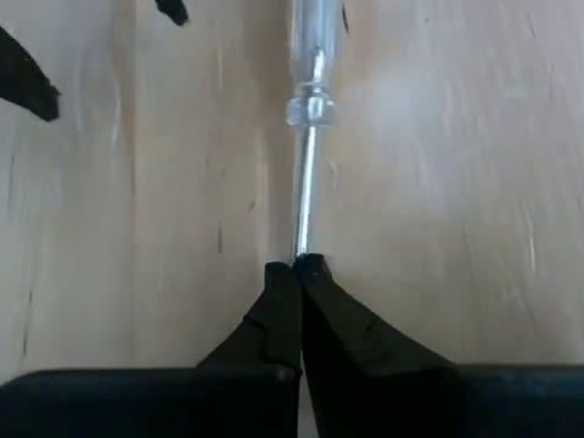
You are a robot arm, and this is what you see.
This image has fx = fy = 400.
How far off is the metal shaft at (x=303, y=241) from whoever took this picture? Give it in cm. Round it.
That's 9 cm.

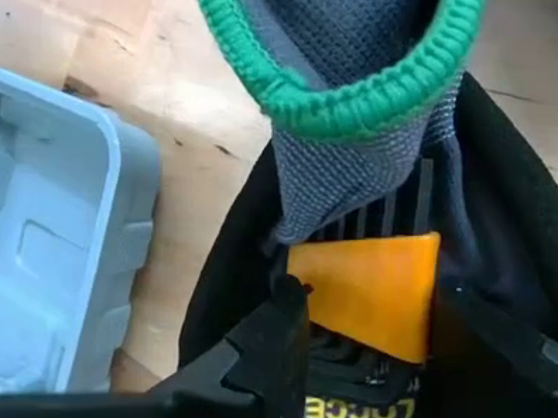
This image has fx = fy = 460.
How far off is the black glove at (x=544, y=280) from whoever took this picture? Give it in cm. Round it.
That's 8 cm.

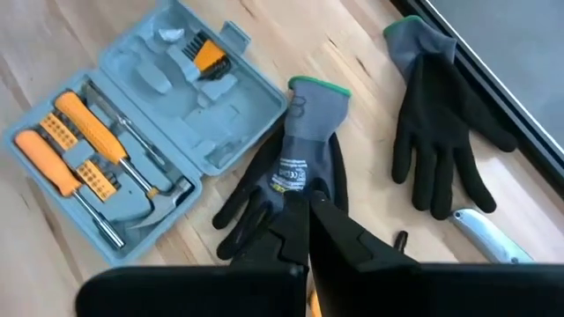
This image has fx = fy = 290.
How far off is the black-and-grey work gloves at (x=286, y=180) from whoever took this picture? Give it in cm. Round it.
That's 30 cm.

